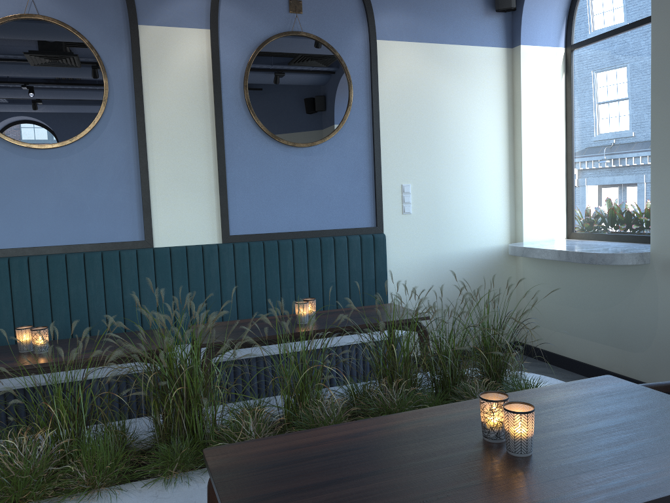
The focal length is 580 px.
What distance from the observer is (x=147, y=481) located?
79.8 inches

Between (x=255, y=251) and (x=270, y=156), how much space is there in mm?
727

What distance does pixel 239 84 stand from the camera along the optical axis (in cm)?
423

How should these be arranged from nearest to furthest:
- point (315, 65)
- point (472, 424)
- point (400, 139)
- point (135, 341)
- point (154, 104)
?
1. point (472, 424)
2. point (135, 341)
3. point (154, 104)
4. point (315, 65)
5. point (400, 139)

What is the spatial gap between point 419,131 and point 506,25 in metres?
1.26

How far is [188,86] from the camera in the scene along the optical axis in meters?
4.11

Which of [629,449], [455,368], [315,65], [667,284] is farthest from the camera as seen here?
[315,65]

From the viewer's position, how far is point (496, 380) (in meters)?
2.73

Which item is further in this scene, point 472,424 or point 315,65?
point 315,65

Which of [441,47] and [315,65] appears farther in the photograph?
[441,47]

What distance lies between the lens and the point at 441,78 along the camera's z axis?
15.8ft

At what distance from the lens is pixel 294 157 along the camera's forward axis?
4.42 metres

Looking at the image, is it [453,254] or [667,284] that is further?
[453,254]

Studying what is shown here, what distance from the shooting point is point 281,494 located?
133 cm

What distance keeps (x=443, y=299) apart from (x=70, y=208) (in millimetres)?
2990

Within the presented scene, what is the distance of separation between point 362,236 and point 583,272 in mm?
1709

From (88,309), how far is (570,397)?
3.17 metres

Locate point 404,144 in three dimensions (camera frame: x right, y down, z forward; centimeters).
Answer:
(56, -87, 473)

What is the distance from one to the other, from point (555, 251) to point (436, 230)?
1.00 meters

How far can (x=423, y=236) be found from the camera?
191 inches

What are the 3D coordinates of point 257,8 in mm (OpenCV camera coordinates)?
(-567, -1774, 4246)

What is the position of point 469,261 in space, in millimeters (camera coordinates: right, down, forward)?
(1163, 88, 5018)

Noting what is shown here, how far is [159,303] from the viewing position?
407 cm
